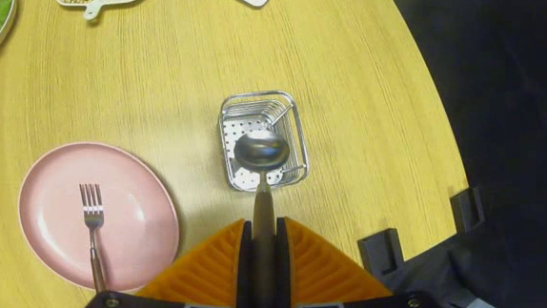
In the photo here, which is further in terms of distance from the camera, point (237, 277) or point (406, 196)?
point (406, 196)

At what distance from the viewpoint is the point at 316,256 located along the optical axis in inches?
4.42

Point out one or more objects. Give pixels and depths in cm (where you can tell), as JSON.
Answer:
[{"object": "light wooden table", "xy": [186, 62], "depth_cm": 38.1}, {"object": "round pink plate", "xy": [128, 223], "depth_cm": 32.4}, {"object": "square wire cutlery holder", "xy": [244, 127]}]

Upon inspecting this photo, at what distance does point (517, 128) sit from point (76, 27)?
0.918 m

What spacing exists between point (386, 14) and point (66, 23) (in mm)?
548

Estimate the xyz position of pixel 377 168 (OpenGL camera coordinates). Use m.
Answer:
(0.147, -0.028, -0.420)

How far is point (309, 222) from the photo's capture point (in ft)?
1.264

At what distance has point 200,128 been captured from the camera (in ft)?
1.225

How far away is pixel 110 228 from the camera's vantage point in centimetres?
31.7

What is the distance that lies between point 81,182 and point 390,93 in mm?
455

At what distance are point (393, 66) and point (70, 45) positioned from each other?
50.5cm

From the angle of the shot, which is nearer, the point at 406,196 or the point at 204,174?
the point at 204,174

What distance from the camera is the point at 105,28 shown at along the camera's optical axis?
35.6 centimetres

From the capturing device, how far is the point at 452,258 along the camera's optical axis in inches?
53.32

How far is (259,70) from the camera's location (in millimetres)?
405

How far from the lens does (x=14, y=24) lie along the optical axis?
0.309 m

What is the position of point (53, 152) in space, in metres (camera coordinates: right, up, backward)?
(-0.251, -0.012, -0.289)

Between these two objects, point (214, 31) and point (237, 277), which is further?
point (214, 31)
